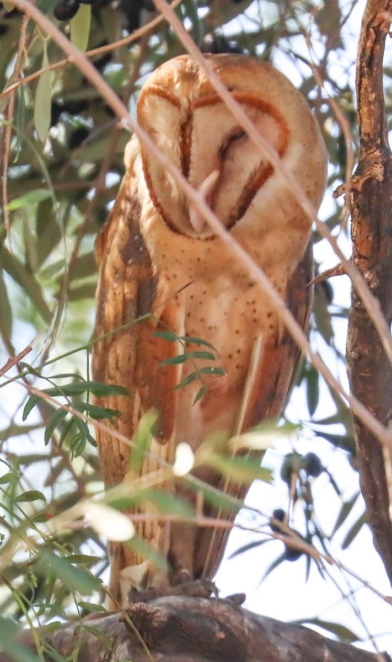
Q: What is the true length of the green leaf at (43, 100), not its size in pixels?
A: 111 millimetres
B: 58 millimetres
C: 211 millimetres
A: B
